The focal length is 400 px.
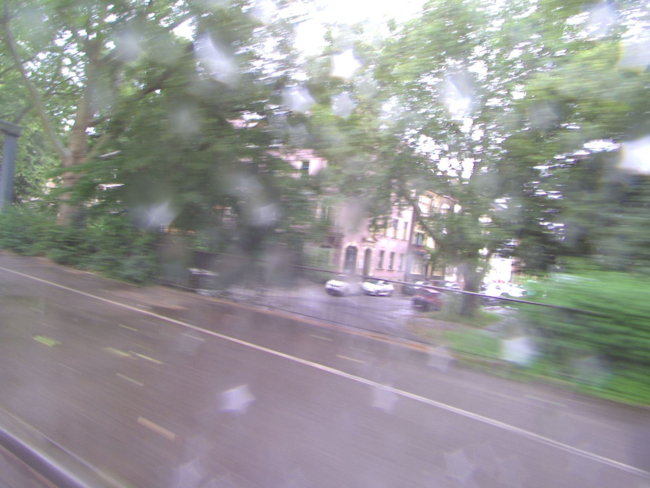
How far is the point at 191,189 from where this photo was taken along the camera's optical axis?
8868 mm

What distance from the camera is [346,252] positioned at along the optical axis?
3894cm

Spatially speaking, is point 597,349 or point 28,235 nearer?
point 597,349

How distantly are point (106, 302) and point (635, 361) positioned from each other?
335 inches

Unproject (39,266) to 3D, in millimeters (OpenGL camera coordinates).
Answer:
(-8216, -630, -11421)

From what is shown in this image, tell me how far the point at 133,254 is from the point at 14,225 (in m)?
5.57

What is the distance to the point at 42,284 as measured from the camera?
28.9 feet

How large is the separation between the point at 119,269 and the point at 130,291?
7.61 ft

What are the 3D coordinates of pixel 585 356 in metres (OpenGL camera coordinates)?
(3.47, -1.45, -5.35)

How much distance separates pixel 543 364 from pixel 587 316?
0.91 m

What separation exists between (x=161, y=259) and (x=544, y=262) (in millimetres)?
13825

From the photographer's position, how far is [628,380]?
5.07 metres

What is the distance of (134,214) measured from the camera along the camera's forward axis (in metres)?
10.7

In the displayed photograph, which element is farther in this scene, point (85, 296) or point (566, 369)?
point (85, 296)

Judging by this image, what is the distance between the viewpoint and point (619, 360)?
5416 mm

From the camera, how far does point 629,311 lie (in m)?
5.12

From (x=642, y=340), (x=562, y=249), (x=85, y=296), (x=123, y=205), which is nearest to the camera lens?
(x=642, y=340)

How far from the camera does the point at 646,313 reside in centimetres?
506

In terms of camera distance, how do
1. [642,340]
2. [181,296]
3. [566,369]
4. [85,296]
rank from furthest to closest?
1. [181,296]
2. [85,296]
3. [566,369]
4. [642,340]

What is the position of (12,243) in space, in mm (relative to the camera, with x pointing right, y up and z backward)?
(-10133, 16, -12888)

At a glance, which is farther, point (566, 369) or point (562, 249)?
point (562, 249)

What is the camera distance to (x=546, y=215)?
14.7m

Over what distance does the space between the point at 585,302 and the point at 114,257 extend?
1061 cm
